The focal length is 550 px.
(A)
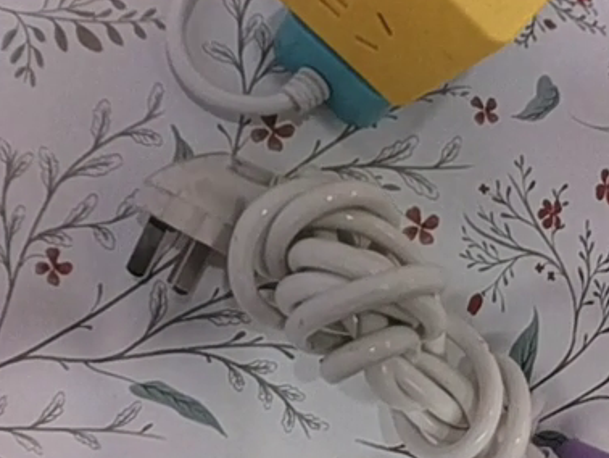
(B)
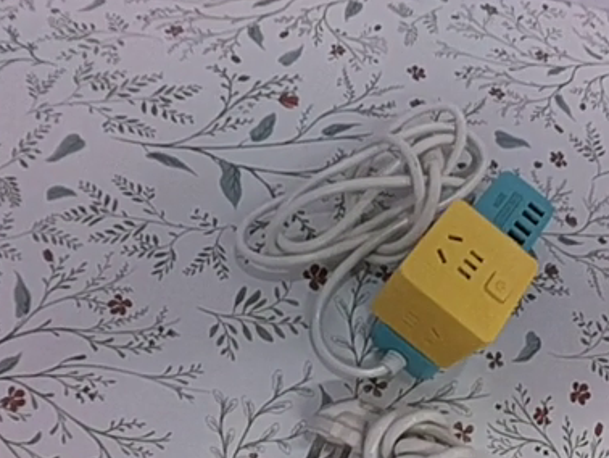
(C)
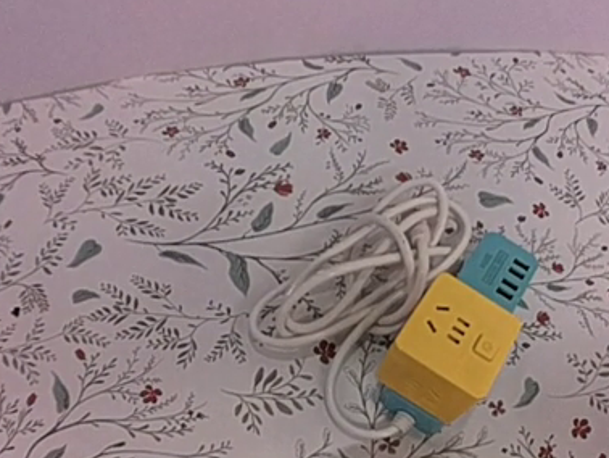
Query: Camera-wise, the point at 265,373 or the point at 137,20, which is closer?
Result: the point at 265,373
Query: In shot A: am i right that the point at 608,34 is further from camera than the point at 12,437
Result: yes
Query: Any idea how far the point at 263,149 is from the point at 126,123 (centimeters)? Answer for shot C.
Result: 14.0 cm
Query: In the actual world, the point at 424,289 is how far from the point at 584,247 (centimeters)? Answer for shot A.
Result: 11.4 cm
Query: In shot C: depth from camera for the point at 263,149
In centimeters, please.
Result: 49.2 cm
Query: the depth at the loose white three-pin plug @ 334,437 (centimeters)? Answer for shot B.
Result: 28.4 cm
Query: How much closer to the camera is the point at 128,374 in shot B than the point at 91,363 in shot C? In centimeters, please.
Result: 6.0 cm
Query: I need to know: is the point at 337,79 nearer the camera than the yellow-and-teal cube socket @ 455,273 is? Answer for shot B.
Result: no
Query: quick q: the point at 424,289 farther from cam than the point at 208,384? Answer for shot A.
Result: no
